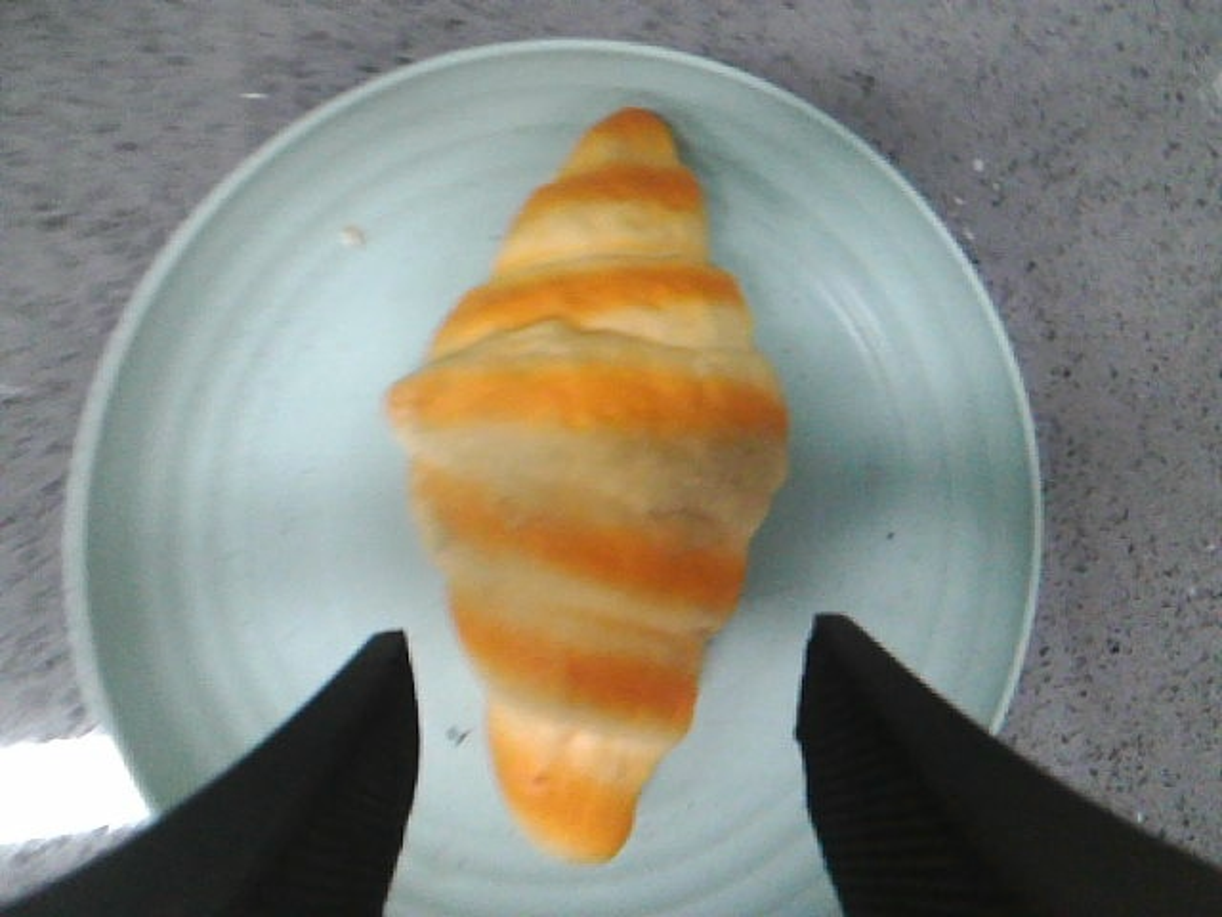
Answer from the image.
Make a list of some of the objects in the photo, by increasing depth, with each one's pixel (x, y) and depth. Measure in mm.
golden brown croissant: [592, 434]; 176 mm
light green plate: [237, 526]; 205 mm

